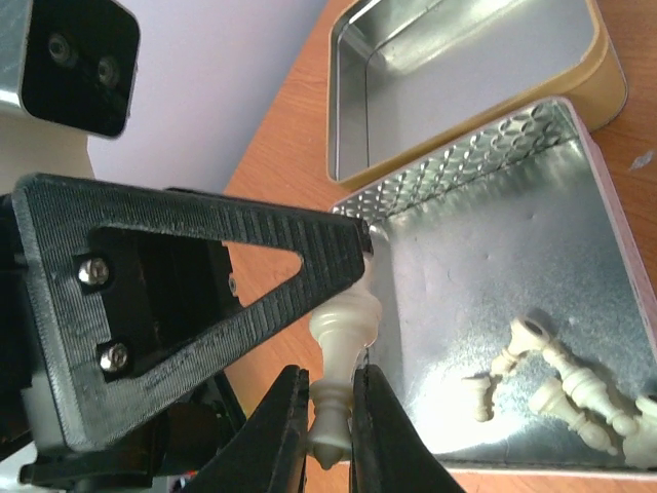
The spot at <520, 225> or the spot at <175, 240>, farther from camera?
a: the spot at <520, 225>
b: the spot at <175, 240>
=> a
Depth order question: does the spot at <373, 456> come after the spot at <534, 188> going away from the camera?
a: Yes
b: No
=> b
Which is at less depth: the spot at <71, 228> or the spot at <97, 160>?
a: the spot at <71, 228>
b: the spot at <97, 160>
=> a
